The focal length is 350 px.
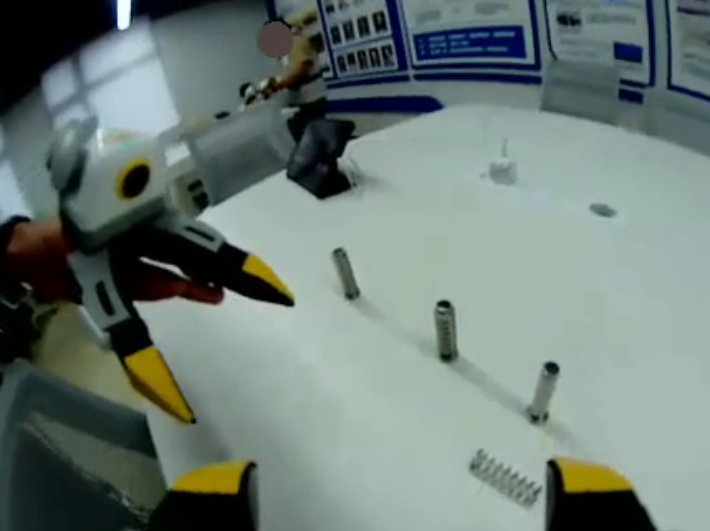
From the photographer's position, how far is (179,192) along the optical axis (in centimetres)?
200.2

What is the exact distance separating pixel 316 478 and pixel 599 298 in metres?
0.298

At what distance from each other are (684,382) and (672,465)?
0.079m

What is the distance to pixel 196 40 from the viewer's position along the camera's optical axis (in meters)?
3.398

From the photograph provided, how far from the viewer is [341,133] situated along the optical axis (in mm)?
589

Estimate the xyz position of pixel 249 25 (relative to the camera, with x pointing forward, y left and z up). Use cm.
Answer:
(369.0, 151.8, 321.2)

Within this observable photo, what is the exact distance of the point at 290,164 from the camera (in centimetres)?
76.7

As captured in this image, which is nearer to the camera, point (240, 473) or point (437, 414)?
point (240, 473)

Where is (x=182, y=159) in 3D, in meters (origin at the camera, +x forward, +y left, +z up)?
(1.773, 1.002, 0.623)

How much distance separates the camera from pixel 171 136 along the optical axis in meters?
3.634

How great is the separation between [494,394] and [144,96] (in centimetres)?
465.0

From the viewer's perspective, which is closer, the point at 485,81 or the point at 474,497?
the point at 474,497

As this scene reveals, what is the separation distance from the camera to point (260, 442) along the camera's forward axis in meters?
0.247

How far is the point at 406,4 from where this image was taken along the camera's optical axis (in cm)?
222.6

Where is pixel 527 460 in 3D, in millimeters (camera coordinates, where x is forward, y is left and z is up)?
(181, -110, -127)

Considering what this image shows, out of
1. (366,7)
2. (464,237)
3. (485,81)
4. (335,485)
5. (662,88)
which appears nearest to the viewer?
(335,485)

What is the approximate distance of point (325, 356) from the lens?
30.8 centimetres

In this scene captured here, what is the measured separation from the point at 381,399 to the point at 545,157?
56.7 cm

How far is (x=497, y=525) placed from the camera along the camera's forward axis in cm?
15.2

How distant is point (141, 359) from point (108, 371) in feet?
7.164

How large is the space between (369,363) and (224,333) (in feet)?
0.604

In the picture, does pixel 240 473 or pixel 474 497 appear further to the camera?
pixel 474 497

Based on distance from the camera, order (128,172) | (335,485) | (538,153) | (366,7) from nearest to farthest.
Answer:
(128,172) → (335,485) → (538,153) → (366,7)
